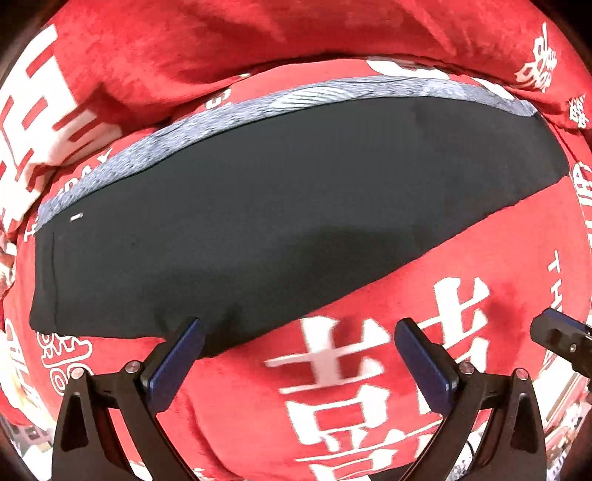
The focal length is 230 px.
Work out how far the spot at pixel (x=273, y=234) is from the camera's viewpoint. Use inches. Return JSON.
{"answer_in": 5}
In this picture, how far from the camera is the spot at pixel (x=281, y=108), in inches? Return JSON.
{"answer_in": 6}
the depth at the spot at pixel (x=319, y=240), in inches? Return JSON.
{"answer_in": 5}
How far is the spot at pixel (x=193, y=281) located from the spot at pixel (x=296, y=71), in inches? Return JSON.
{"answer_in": 7}
What's the depth to the spot at pixel (x=296, y=71), in inches? Return JSON.
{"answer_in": 6}
What's the depth of the spot at pixel (x=416, y=155) in this frame, in inches? Return JSON.
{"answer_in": 5}
From where this photo was taken, how far away is the spot at pixel (x=193, y=281), in inches? Return JSON.
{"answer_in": 5}
Checking: how far is the spot at pixel (x=245, y=207) from my camera right now, in inches? Return JSON.
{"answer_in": 5}
